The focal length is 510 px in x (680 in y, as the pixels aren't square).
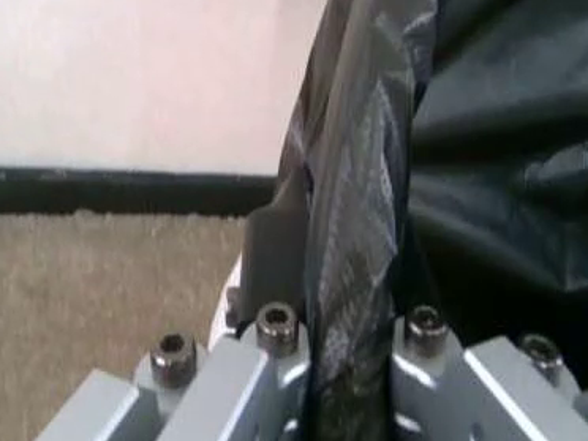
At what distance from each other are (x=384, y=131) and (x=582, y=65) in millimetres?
89

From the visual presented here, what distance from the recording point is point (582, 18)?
0.475 ft

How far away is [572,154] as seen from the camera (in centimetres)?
16.1

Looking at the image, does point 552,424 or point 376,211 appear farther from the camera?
point 376,211

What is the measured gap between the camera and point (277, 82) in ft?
1.69

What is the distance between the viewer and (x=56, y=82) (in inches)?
18.53

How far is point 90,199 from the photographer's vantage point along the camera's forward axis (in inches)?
22.19

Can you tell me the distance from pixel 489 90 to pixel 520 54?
0.036ft

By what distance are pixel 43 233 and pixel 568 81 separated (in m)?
0.54

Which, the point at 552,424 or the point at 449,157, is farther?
the point at 449,157

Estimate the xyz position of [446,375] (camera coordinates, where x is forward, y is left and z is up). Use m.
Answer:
(0.082, -0.024, -0.018)

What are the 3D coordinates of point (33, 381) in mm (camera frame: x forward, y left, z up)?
(483, 248, -115)

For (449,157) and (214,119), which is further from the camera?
(214,119)

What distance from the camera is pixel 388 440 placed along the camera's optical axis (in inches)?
3.63

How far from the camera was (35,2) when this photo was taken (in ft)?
1.37

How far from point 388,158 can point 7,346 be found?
1.661ft

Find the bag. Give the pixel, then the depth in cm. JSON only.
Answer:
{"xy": [531, 100], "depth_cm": 15.2}

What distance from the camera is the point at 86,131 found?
1.687ft
